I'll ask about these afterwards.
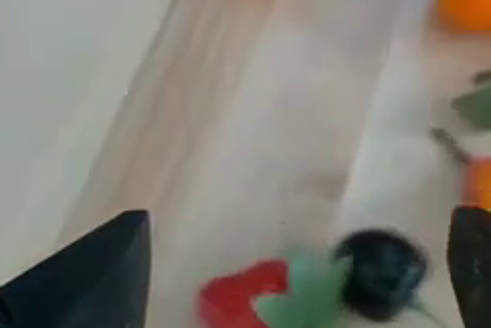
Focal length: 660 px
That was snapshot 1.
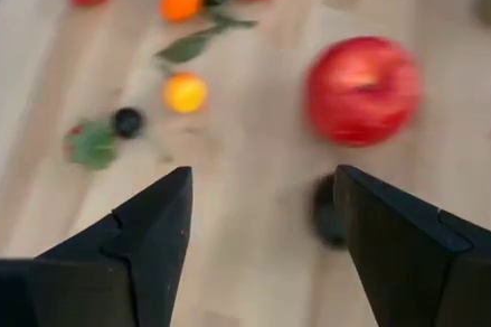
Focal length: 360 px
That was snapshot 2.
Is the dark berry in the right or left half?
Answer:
left
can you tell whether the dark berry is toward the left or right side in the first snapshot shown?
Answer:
right
